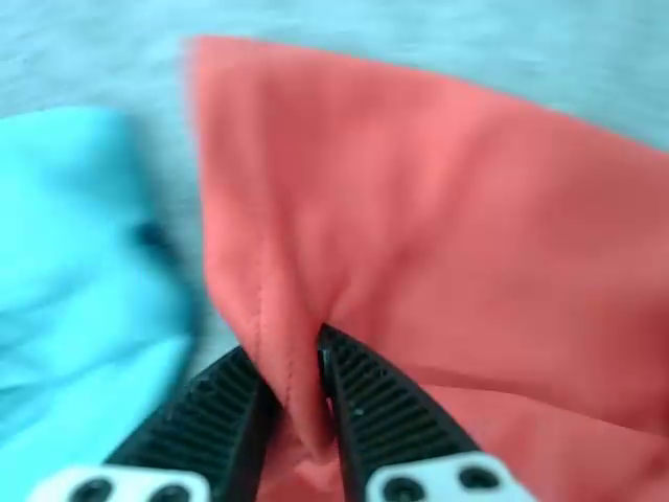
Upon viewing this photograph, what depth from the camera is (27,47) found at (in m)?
0.151

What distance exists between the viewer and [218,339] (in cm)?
16.0

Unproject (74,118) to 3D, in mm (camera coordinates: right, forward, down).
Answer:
(-74, 143, -38)

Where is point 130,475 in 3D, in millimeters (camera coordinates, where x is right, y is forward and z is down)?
(-30, 73, 35)

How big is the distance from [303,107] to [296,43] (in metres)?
0.028

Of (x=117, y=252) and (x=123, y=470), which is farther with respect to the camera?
(x=117, y=252)

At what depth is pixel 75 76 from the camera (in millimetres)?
152

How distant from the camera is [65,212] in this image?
0.141m

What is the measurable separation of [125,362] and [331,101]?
10.2 cm

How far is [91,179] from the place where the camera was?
0.144 m

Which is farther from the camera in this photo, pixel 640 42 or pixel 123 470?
pixel 640 42

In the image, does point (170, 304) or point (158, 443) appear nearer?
point (158, 443)

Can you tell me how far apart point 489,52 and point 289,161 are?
0.074 meters

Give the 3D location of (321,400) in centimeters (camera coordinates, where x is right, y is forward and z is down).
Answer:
(-0.1, 11.5, 3.7)

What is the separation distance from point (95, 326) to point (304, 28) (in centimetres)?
11.2

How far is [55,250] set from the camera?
140 millimetres

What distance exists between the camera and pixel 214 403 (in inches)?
3.70

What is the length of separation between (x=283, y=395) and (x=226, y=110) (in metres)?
0.079

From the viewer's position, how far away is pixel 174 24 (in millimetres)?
150

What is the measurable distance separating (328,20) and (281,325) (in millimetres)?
96

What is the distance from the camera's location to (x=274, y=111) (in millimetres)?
135
